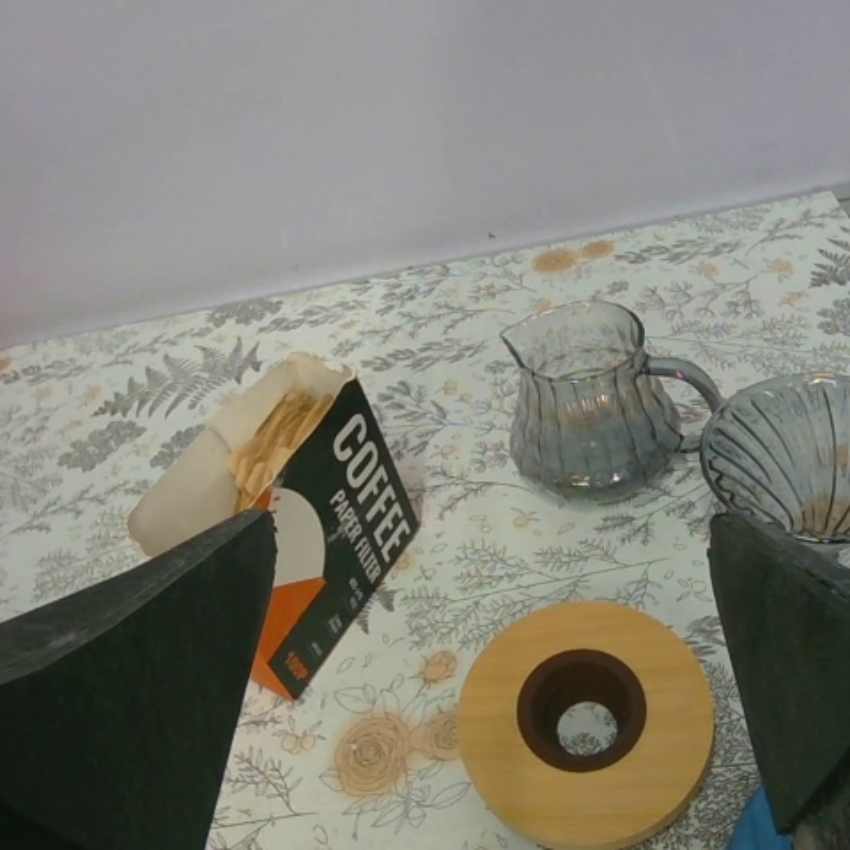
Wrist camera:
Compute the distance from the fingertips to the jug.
Looks like 0.307 metres.
